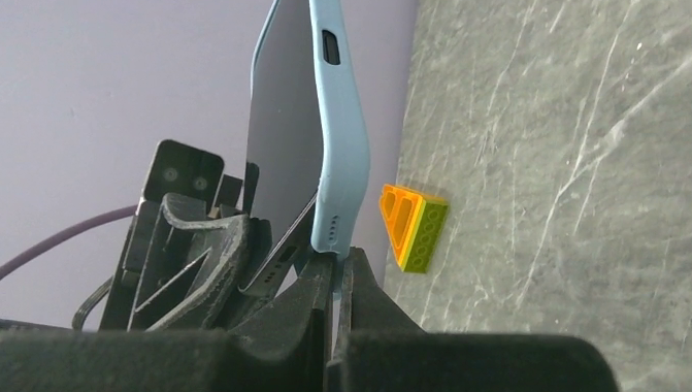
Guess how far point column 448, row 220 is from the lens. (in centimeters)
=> 51.8
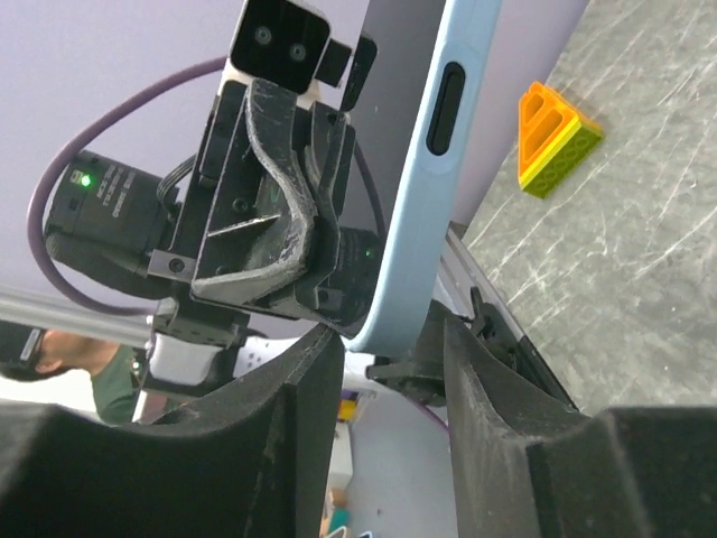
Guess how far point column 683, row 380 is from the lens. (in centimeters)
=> 31.3
